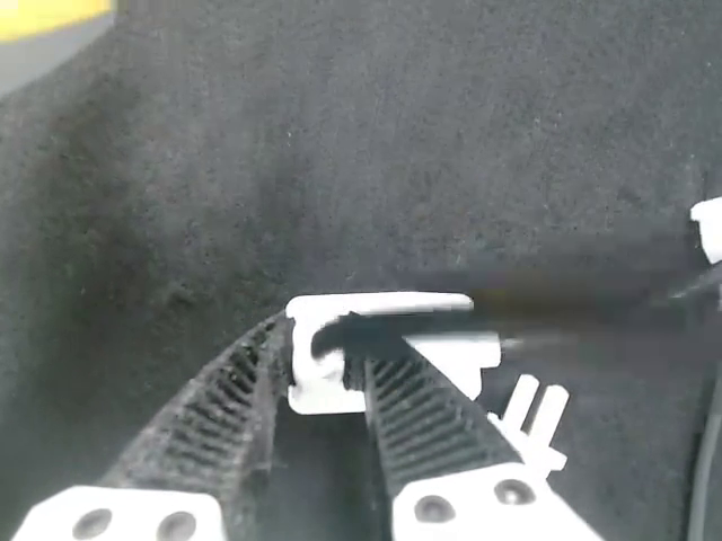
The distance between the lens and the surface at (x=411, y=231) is 15.1 centimeters.
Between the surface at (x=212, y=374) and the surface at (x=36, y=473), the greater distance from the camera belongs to the surface at (x=36, y=473).
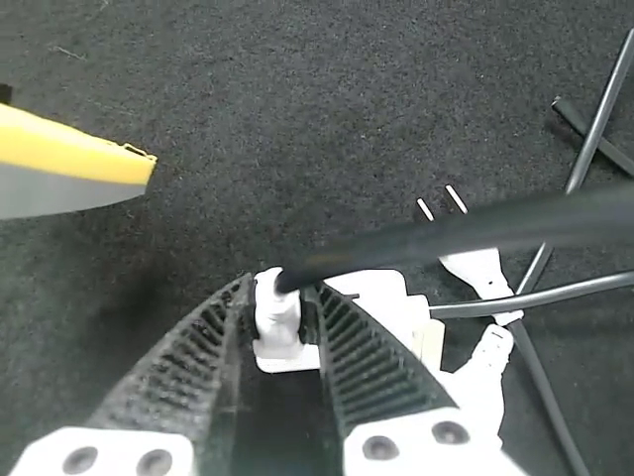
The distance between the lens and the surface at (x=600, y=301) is 16.1 centimeters.
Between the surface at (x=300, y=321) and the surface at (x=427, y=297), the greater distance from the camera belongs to the surface at (x=427, y=297).
